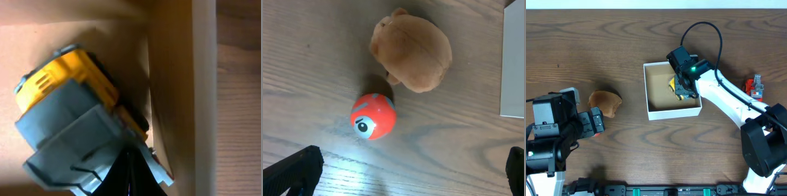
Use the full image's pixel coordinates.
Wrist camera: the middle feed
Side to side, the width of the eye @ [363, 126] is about 0.025 m.
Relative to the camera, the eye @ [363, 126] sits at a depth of 0.230 m.
